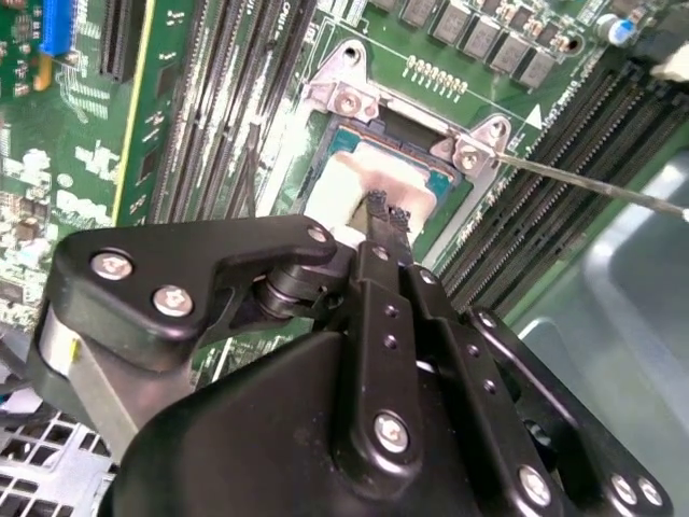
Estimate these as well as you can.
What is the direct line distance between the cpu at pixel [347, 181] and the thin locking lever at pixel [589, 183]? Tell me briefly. Straight line: 7.7 centimeters.
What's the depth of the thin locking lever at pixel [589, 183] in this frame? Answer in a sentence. Its depth is about 10.6 centimeters.
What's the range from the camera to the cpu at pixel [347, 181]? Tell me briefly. Roughly 15.3 centimeters from the viewpoint.
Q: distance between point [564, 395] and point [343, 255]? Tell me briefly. About 6.5 centimeters.
